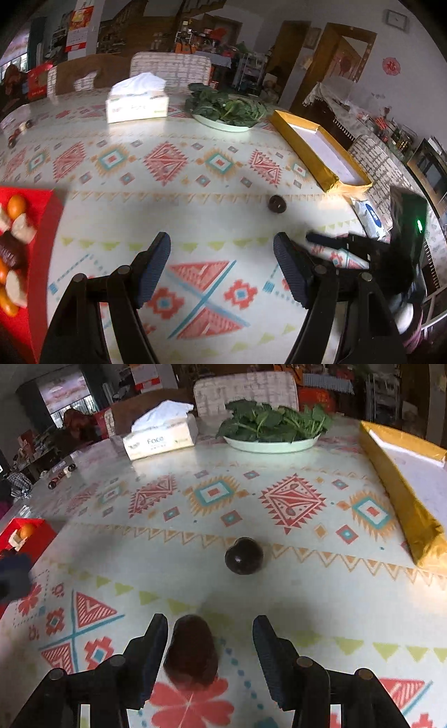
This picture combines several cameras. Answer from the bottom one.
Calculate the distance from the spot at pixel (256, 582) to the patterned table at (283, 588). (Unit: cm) Close to 2.0 centimetres.
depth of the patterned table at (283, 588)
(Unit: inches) It's roughly 5.8 inches from the lens.
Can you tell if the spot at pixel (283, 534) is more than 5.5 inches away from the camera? yes
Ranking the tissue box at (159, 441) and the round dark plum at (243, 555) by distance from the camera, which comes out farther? The tissue box is further away.
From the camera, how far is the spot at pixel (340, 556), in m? It's 0.156 metres away.
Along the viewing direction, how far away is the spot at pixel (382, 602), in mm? I'd estimate 122 millimetres.
